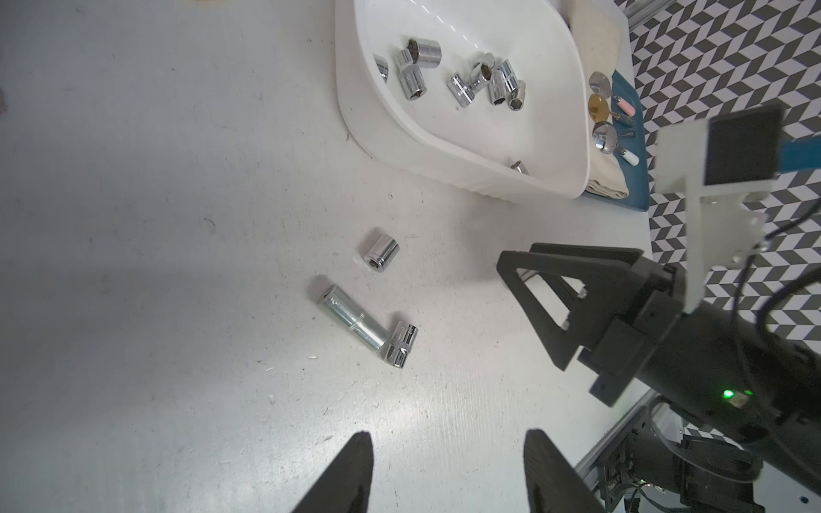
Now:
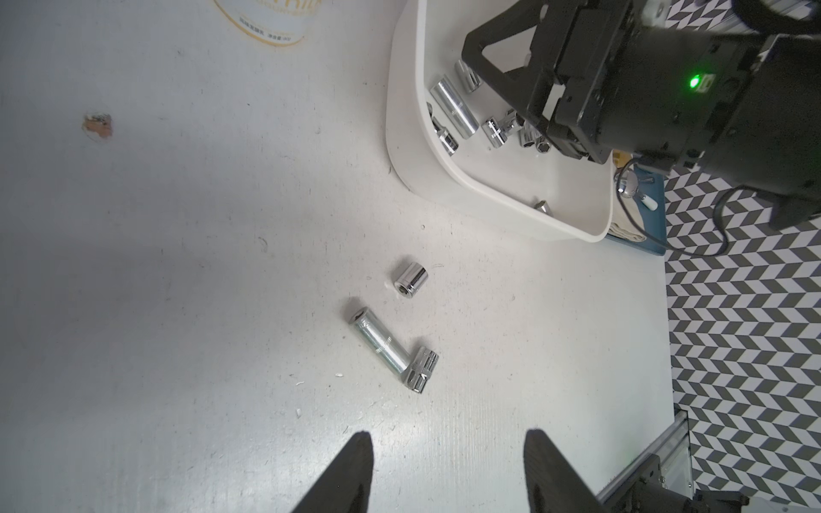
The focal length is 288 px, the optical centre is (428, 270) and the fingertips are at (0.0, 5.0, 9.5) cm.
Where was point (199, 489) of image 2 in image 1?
[171, 485]
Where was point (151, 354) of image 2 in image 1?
[95, 354]
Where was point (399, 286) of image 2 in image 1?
[369, 260]
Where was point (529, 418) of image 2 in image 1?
[519, 383]
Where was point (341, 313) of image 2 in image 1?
[308, 293]
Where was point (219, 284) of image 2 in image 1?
[165, 272]
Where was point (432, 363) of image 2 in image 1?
[412, 336]
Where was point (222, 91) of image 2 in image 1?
[138, 54]
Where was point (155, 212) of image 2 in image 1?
[76, 198]
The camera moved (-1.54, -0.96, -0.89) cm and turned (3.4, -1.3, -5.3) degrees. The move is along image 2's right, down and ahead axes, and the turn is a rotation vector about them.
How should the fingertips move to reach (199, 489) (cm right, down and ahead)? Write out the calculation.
In image 1: (171, 485)
Lens distortion: small
Without the rotation = (171, 485) rotated by (-3.4, 1.3, 5.3) degrees = (152, 482)
Parallax in x = 152 - 199 = -47 px
Pixels from centre = 152 - 428 = -276 px
Depth = (focal length × move right - pixels from centre × move ahead) / parallax = (288 × (-1.54) - (-276) × (-0.89)) / (-47) = (-443.52 - 245.64) / (-47) = -689.16 / (-47) = 14.7 cm
Right of the camera ≈ -11.8 cm
Down from the camera ≈ 10.5 cm
From the fingertips = (right, down, depth) - fingertips = (-11.8, 10.5, 14.7) - (0.0, 5.0, 9.5) = (-11.8, 5.5, 5.2) cm
Between the fingers? no
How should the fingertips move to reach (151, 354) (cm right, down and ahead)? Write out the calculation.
In image 1: (95, 354)
Lens distortion: small
Without the rotation = (95, 354) rotated by (-3.4, 1.3, 5.3) degrees = (98, 340)
Parallax in x = 98 - 151 = -53 px
Pixels from centre = 98 - 428 = -330 px
Depth = (focal length × move right - pixels from centre × move ahead) / parallax = (288 × (-1.54) - (-330) × (-0.89)) / (-53) = (-443.52 - 293.7) / (-53) = -737.22 / (-53) = 13.9 cm
Right of the camera ≈ -13.5 cm
Down from the camera ≈ 3.8 cm
From the fingertips = (right, down, depth) - fingertips = (-13.5, 3.8, 13.9) - (0.0, 5.0, 9.5) = (-13.5, -1.2, 4.4) cm
Between the fingers? no
